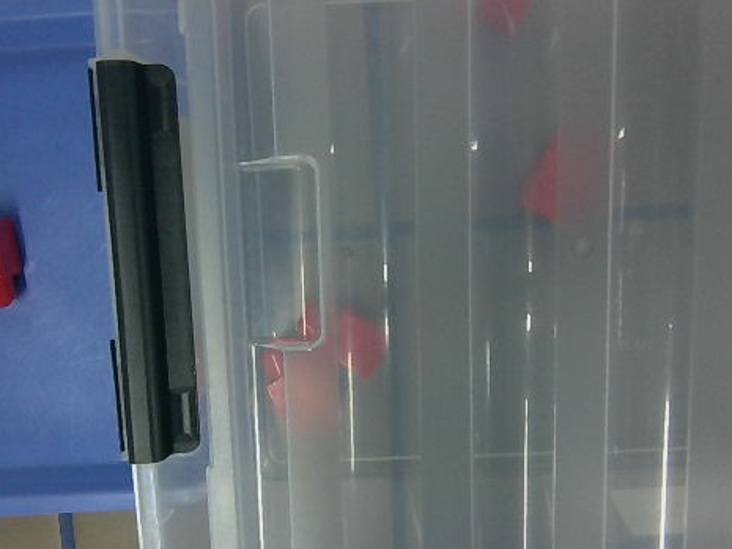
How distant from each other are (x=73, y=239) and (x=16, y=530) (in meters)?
0.215

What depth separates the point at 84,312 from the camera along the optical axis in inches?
19.40

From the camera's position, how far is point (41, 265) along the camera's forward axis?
489mm

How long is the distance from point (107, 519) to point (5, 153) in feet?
0.862

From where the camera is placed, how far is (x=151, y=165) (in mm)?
316

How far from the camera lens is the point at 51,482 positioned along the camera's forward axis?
49.3 centimetres

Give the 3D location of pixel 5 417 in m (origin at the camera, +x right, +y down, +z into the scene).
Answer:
(-0.253, 0.100, 0.498)

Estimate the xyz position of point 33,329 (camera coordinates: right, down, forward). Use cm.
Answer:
(-22.9, 3.8, 49.3)

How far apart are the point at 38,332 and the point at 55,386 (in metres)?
0.039

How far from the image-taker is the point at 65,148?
0.482 metres

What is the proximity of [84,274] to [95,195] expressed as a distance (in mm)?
54

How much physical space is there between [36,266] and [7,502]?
16.3cm

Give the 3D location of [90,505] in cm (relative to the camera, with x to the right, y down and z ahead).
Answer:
(-18.9, 15.9, 48.6)

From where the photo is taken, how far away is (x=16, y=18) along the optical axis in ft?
1.485

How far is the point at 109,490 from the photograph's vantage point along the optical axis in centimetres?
48.7

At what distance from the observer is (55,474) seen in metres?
0.498

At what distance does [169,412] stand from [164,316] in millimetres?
44

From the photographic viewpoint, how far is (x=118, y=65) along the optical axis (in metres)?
0.306
